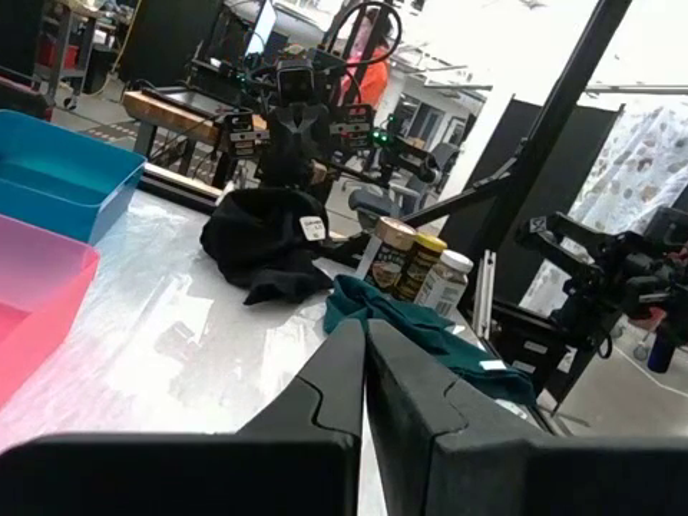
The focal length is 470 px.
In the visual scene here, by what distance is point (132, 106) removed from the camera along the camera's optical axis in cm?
166.0

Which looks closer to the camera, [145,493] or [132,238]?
[145,493]

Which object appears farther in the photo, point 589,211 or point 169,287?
point 589,211

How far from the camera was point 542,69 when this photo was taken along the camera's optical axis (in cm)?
400.6

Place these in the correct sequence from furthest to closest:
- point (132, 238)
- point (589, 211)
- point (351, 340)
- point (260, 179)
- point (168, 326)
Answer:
point (589, 211), point (260, 179), point (132, 238), point (168, 326), point (351, 340)

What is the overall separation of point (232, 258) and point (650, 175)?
2807mm

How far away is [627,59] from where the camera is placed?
366.5 cm

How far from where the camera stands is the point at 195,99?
6.997 ft

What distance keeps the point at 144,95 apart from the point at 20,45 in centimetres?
255.8

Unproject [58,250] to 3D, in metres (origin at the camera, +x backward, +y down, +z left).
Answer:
(-0.339, -0.006, 0.216)

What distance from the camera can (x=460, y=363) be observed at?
1.791 feet

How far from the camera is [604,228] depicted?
9.476 feet

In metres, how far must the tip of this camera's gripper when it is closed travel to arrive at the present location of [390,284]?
0.59

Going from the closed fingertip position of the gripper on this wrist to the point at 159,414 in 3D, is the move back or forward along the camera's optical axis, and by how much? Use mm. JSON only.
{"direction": "forward", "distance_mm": 204}

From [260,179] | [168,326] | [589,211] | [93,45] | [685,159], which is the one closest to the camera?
[168,326]

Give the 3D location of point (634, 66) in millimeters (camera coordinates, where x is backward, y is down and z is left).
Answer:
(-3585, -1446, -2188)

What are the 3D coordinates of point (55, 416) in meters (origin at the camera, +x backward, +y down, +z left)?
(-0.277, 0.098, 0.179)

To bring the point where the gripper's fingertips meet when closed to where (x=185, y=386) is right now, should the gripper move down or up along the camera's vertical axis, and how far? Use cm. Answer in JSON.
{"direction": "down", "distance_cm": 7.9}

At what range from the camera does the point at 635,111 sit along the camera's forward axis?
2.98 m

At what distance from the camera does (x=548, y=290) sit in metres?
3.11

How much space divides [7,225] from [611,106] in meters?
3.99

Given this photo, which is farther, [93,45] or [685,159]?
[93,45]

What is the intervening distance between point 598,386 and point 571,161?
1564 millimetres

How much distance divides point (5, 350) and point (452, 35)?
444.9cm

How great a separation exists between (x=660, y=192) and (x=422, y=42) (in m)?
2.42

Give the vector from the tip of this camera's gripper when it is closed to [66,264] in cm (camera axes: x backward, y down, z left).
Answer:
(-23.3, -1.5, 21.7)

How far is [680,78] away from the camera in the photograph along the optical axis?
321.1cm
